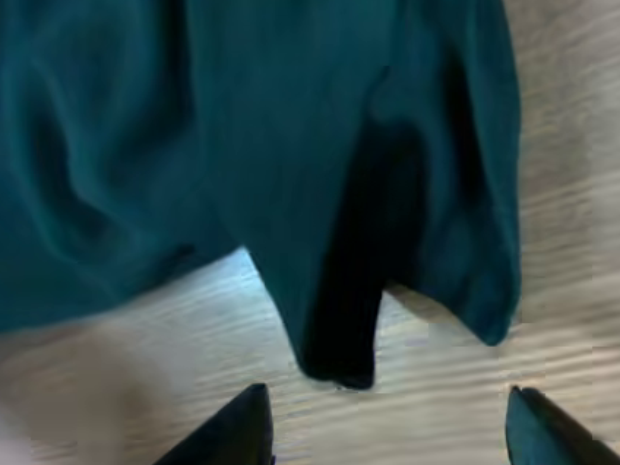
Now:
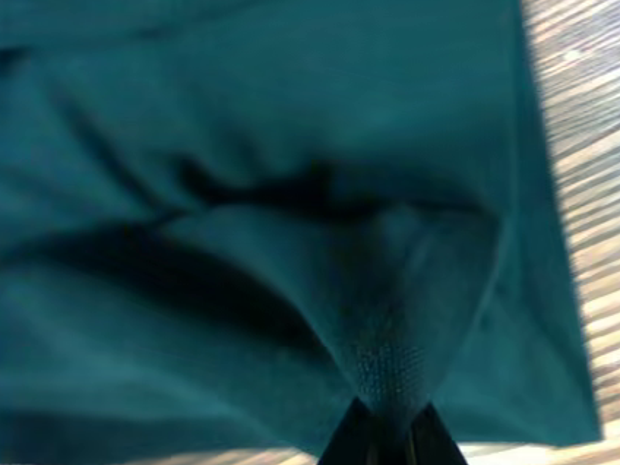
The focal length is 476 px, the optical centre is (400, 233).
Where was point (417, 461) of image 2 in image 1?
on the gripper
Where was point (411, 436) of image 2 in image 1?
on the gripper
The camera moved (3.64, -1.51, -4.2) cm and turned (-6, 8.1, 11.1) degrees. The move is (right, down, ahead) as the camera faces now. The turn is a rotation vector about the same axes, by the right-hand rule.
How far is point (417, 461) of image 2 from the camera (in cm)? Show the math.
Same point in image 1: it moves with the camera, so can't triangulate
Estimated depth ≈ 6.3 cm
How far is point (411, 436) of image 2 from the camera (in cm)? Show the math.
Same point in image 1: it moves with the camera, so can't triangulate
Estimated depth ≈ 7.0 cm
